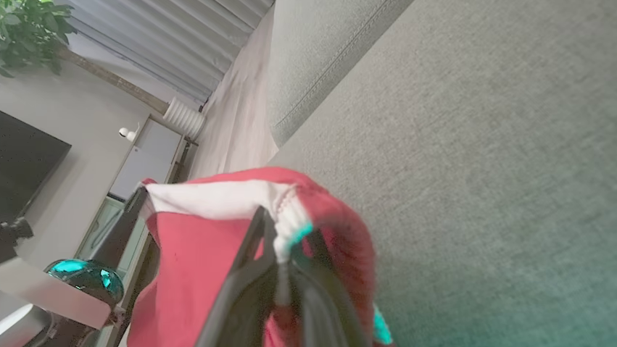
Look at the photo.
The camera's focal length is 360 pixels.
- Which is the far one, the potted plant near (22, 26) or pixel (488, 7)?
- the potted plant near (22, 26)
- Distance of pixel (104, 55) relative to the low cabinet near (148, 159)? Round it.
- 1.7 m
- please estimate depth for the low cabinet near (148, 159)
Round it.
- 2.6 m
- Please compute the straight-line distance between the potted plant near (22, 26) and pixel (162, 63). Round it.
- 1.3 m
